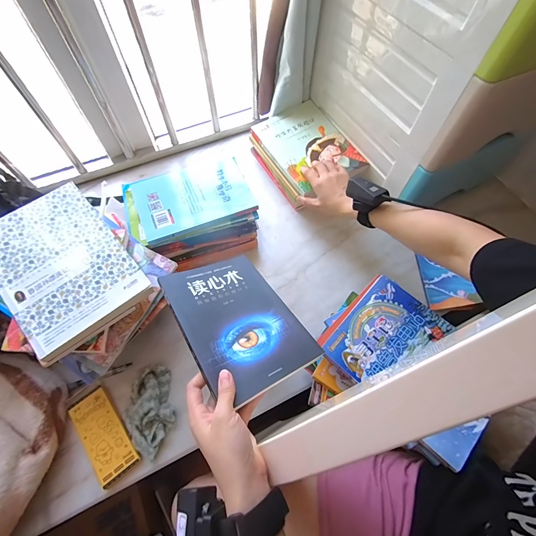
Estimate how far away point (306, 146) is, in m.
0.657
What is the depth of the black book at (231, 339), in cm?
40.0
